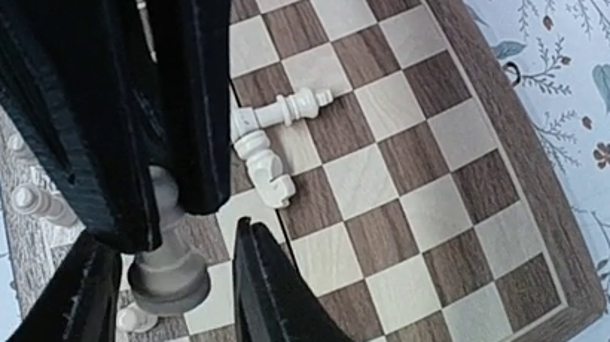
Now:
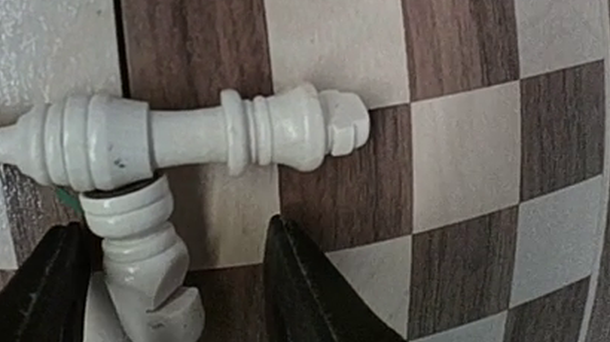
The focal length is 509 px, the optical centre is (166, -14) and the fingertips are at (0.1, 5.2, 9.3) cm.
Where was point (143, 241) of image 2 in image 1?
[260, 151]
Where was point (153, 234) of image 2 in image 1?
[263, 149]
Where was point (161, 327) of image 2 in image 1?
[276, 188]
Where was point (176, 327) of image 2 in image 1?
[283, 188]
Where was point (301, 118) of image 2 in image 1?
[306, 96]
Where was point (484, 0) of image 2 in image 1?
[373, 45]
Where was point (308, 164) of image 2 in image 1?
[313, 113]
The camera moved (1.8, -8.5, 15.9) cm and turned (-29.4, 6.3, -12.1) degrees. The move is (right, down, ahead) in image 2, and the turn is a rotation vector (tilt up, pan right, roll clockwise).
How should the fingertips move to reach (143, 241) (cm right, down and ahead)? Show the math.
Same point in image 1: (260, 151)
Lens distortion: large, but it has little effect on this depth
Without the rotation = (260, 151) rotated by (29.4, -6.3, 12.1) degrees = (192, -106)
Disparity in y = -106 - 241 = -347 px
Pixels from centre = -106 - (-14) = -92 px
Depth = (focal length × move down - pixels from centre × move ahead) / disparity = (509 × (-8.5) - (-92) × 15.9) / (-347) = (-4326.5 - (-1462.8)) / (-347) = -2863.7 / (-347) = 8.3 cm
Right of the camera ≈ -0.4 cm
Down from the camera ≈ 4.5 cm
Offset = (right, down, depth) - fingertips = (-0.4, 4.5, 8.3) - (0.1, 5.2, 9.3) = (-0.5, -0.7, -1.0) cm
Between the fingers? maybe
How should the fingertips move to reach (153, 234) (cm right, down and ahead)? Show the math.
Same point in image 1: (263, 149)
Lens distortion: large, but it has little effect on this depth
Without the rotation = (263, 149) rotated by (29.4, -6.3, 12.1) degrees = (196, -107)
Disparity in y = -107 - 234 = -341 px
Pixels from centre = -107 - (-14) = -93 px
Depth = (focal length × move down - pixels from centre × move ahead) / disparity = (509 × (-8.5) - (-93) × 15.9) / (-341) = (-4326.5 - (-1478.7)) / (-341) = -2847.8 / (-341) = 8.4 cm
Right of the camera ≈ -0.2 cm
Down from the camera ≈ 4.4 cm
Offset = (right, down, depth) - fingertips = (-0.2, 4.4, 8.4) - (0.1, 5.2, 9.3) = (-0.3, -0.8, -0.9) cm
Between the fingers? maybe
